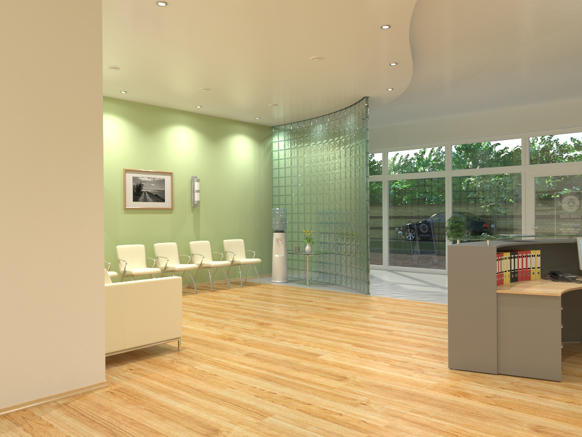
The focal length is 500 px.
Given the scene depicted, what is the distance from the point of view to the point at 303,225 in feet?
34.8

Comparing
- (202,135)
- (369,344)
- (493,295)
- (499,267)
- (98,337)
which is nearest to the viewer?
(98,337)

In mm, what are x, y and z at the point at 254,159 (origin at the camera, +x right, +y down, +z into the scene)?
(-793, -1285, 10904)

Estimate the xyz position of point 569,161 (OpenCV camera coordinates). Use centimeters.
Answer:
(537, -109, 970)

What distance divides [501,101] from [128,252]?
24.2ft

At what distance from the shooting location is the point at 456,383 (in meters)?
4.02

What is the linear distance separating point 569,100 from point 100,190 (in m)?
9.04

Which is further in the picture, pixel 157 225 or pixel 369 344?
pixel 157 225

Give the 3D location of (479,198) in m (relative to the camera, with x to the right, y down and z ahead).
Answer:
(4.06, -0.42, 10.87)

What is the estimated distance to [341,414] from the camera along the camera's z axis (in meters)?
3.41

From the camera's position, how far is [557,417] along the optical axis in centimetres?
332

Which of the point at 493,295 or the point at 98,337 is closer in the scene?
the point at 98,337

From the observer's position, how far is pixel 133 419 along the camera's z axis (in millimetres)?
3346

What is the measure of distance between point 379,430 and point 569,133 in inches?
340

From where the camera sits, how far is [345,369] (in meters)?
4.42

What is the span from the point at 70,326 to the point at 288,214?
741cm

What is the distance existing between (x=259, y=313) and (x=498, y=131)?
262 inches

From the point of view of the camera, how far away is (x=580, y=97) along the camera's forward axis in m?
9.35

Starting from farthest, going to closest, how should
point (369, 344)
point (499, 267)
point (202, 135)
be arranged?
point (202, 135), point (369, 344), point (499, 267)

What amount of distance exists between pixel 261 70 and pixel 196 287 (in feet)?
14.9

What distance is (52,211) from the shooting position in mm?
3692

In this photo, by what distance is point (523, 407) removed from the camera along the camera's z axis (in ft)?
11.5

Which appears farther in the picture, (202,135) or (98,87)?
(202,135)
